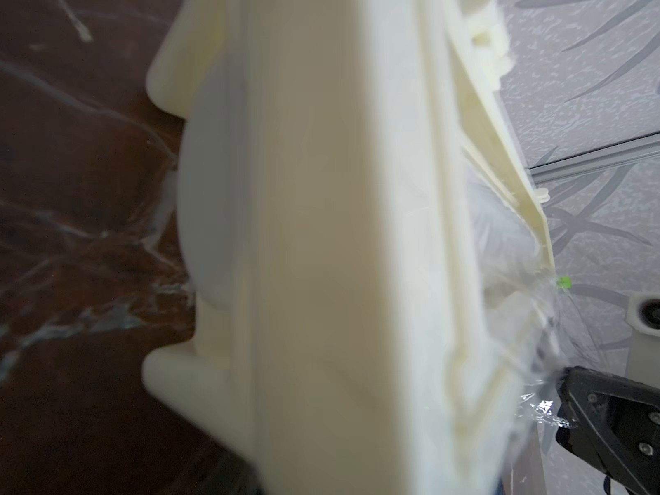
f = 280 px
> How far is the spot at (19,103) from me, looking through this camera (millimetres)? Just the number.
62
> Of the spot at (658,372) and the spot at (57,197), which is a longer way from the camera?
spot at (658,372)
> Estimate the distance that separates the spot at (609,352) and the spot at (658,372). I need it in millimetres. Just the number.
483
> Depth to the spot at (609,352), please. I need it in millimetres. Just the number.
558
